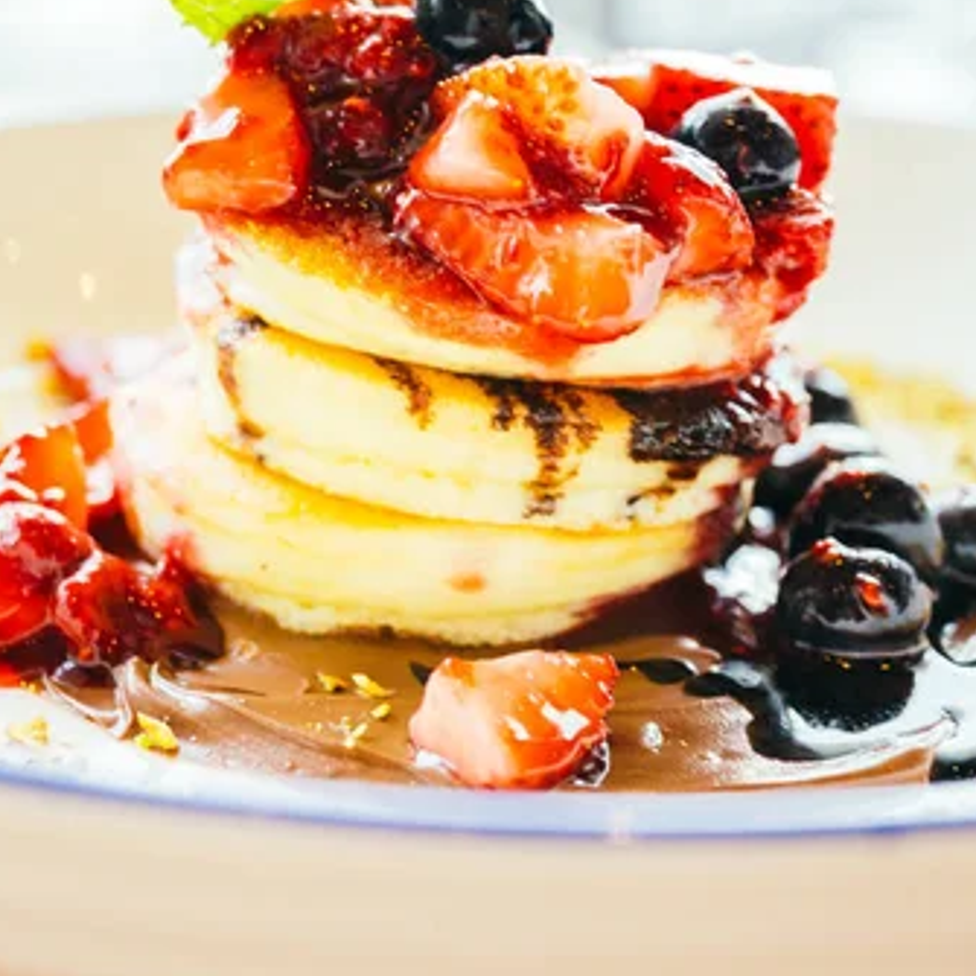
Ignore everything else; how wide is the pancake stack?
Just about 0.073 m.
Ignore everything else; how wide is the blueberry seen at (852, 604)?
Just about 0.016 m.
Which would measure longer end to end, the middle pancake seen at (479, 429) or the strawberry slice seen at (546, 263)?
Looks like the middle pancake.
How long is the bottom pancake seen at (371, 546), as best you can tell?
0.064 m or so.
